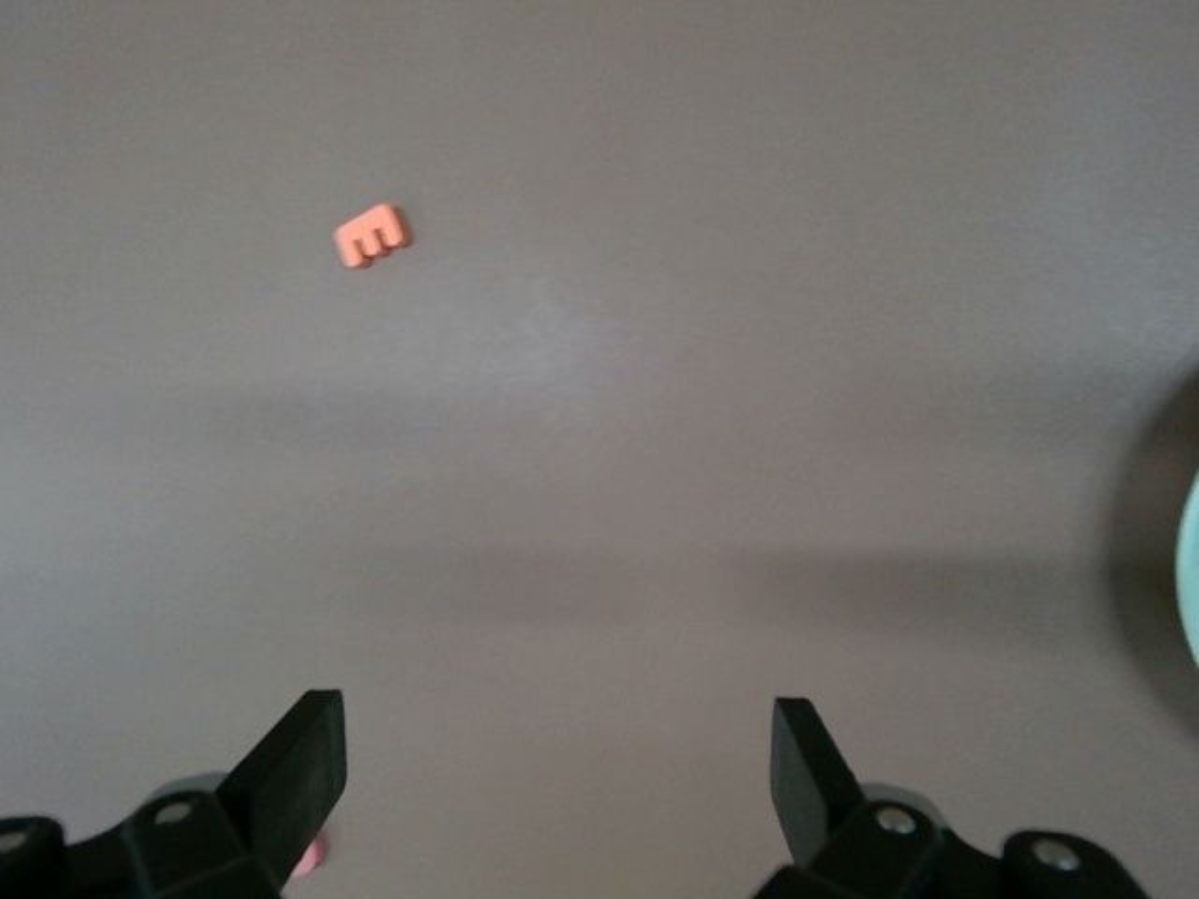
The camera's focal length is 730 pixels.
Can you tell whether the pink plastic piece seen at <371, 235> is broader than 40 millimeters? No.
